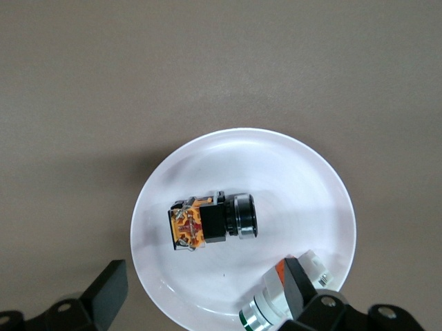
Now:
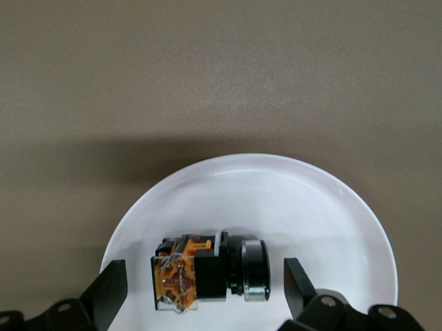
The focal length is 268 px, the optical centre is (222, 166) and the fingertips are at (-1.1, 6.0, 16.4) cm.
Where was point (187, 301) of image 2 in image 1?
[197, 241]
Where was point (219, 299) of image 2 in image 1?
[220, 239]
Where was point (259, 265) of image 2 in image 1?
[247, 212]
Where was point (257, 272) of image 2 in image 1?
[246, 215]
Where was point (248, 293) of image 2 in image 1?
[241, 232]
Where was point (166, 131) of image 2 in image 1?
[171, 119]
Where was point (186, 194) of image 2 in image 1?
[190, 165]
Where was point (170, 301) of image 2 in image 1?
[185, 242]
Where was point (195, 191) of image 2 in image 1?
[196, 162]
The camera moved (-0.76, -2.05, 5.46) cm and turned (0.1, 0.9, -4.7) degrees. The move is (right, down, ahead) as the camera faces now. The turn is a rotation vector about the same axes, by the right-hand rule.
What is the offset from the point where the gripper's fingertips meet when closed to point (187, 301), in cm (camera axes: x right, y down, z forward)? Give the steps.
Match in image 1: (197, 241)
Lens distortion: small
Corrected for the turn = (197, 241) rotated by (-0.1, -0.9, 4.7) degrees = (187, 239)
Shift in y = 239 - 301 = -62 px
Pixels from centre = 239 - 166 = 73 px
Depth = (focal length * move down - pixels from centre * move ahead) / shift = (268 * (-2.05) - 73 * 5.46) / (-62) = (-549.4 - 398.58) / (-62) = -947.98 / (-62) = 15.3 cm
Right of the camera = (x - centre x) * depth / focal length = (187 - 222) * 15.3 / 268 = -2.0 cm
Down from the camera = (y - centre y) * depth / focal length = (301 - 166) * 15.3 / 268 = 7.7 cm
From the fingertips = (right, down, depth) - fingertips = (-2.0, 7.7, 15.3) - (-1.1, 6.0, 16.4) = (-0.9, 1.7, -1.1) cm
Is that point where the fingertips would close? maybe
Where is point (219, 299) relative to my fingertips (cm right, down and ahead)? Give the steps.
Match in image 1: (220, 239)
Lens distortion: small
Corrected for the turn = (220, 239) rotated by (-0.1, -0.9, 4.7) degrees = (210, 239)
Shift in y = 239 - 299 = -60 px
Pixels from centre = 239 - 166 = 73 px
Depth = (focal length * move down - pixels from centre * move ahead) / shift = (268 * (-2.05) - 73 * 5.46) / (-60) = (-549.4 - 398.58) / (-60) = -947.98 / (-60) = 15.8 cm
Right of the camera = (x - centre x) * depth / focal length = (219 - 222) * 15.8 / 268 = -0.2 cm
Down from the camera = (y - centre y) * depth / focal length = (299 - 166) * 15.8 / 268 = 7.8 cm
From the fingertips = (right, down, depth) - fingertips = (-0.2, 7.8, 15.8) - (-1.1, 6.0, 16.4) = (0.9, 1.8, -0.6) cm
Is that point where the fingertips would close? no
